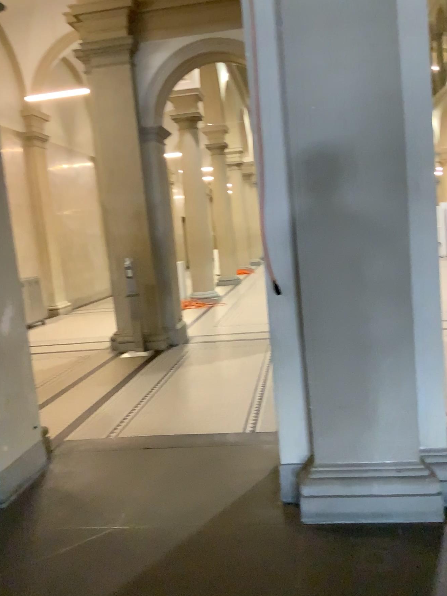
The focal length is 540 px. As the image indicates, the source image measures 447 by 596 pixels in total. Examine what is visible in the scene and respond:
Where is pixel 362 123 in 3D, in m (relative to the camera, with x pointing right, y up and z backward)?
(0.68, 0.85, -2.64)

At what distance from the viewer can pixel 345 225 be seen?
8.90 feet

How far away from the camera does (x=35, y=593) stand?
2468 millimetres

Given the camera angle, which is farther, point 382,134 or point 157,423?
point 157,423

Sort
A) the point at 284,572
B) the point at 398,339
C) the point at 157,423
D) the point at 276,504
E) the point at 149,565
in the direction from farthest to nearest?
1. the point at 157,423
2. the point at 276,504
3. the point at 398,339
4. the point at 149,565
5. the point at 284,572

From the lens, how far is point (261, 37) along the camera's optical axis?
2.75 metres

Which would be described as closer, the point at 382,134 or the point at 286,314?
the point at 382,134

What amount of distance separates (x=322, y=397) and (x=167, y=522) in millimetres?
1098

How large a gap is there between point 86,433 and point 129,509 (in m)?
1.41

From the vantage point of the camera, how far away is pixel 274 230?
291 centimetres

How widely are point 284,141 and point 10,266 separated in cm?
204

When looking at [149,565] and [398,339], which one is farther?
[398,339]

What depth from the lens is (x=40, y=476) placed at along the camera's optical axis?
376 cm

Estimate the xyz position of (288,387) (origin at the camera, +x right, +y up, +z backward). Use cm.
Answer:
(36, -50, -299)

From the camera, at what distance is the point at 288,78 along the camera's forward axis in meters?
2.67

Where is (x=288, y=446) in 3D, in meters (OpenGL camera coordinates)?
(0.37, -0.84, -3.07)

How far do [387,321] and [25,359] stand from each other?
246 cm

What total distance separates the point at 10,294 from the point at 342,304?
219cm

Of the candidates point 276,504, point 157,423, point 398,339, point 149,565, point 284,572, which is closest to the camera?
point 284,572

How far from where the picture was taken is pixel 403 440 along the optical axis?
286 centimetres

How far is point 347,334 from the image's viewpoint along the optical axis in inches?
109

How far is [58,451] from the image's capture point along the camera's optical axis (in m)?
4.15

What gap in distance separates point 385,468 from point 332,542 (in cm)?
47
